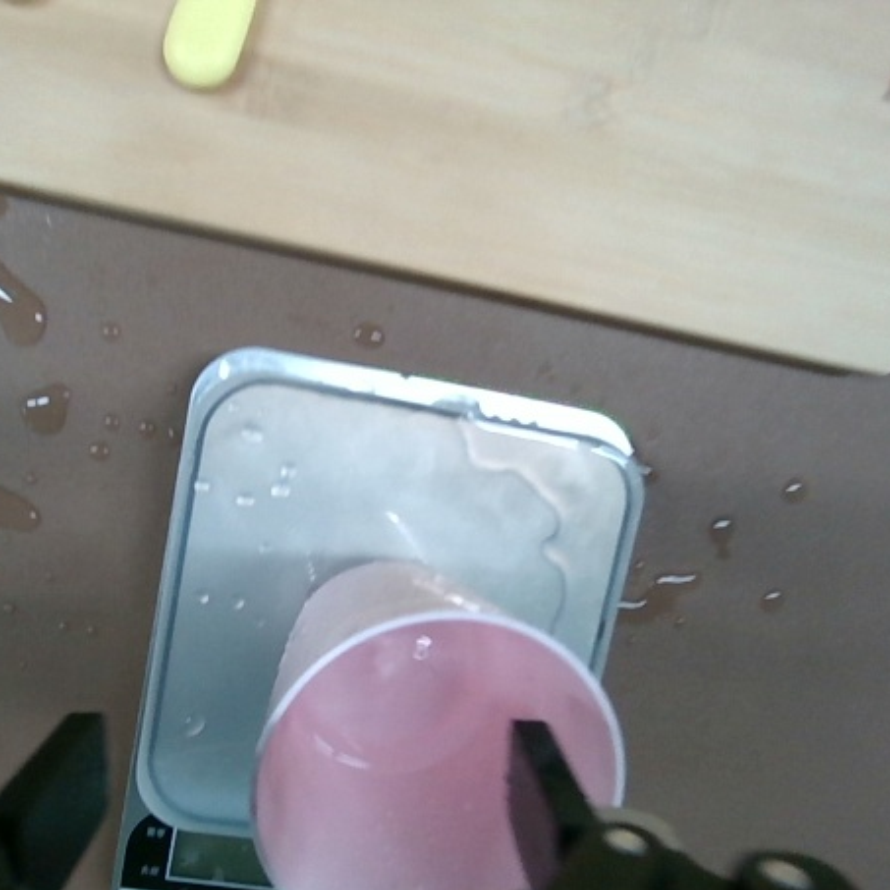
horizontal and vertical TCP correction for the pink cup @ (439, 778): right: 3 centimetres; down: 3 centimetres
gripper advance to level with the pink cup @ (439, 778): 5 centimetres
